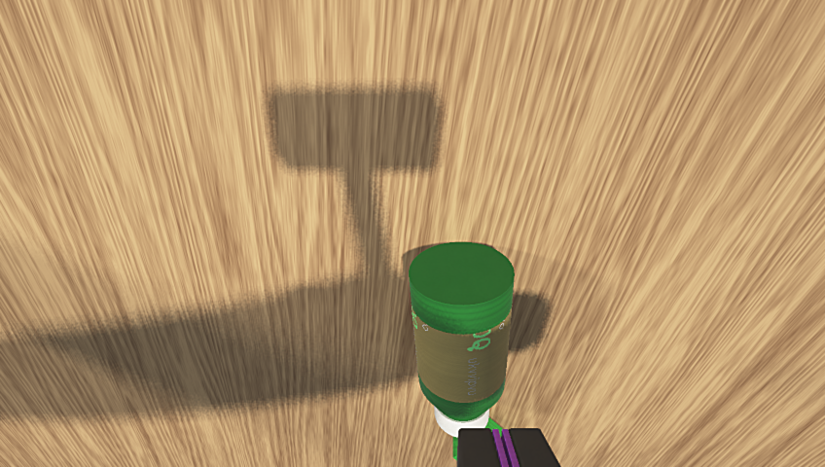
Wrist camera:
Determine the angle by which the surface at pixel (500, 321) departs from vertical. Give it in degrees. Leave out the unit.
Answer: 44
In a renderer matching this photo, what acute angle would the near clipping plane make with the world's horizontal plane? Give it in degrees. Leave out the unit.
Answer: 32
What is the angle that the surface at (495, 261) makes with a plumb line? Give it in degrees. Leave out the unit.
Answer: 0
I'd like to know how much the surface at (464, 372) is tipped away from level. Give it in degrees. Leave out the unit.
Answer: 3
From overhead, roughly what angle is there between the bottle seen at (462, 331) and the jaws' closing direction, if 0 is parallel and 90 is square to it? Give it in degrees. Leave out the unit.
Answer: 86
